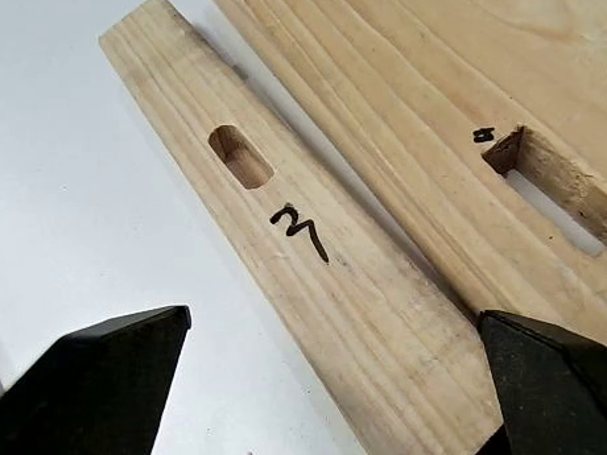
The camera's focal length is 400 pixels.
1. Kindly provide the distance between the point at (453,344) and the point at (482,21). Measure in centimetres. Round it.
~10 cm
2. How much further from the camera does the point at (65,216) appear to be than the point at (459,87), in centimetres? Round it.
~5 cm
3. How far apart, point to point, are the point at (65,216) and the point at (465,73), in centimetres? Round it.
~16 cm
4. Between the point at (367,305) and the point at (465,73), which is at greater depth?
The point at (465,73)
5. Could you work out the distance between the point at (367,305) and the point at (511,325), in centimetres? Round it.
~4 cm
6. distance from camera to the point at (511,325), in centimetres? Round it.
~8 cm
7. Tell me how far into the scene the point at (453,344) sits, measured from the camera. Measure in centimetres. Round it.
~9 cm
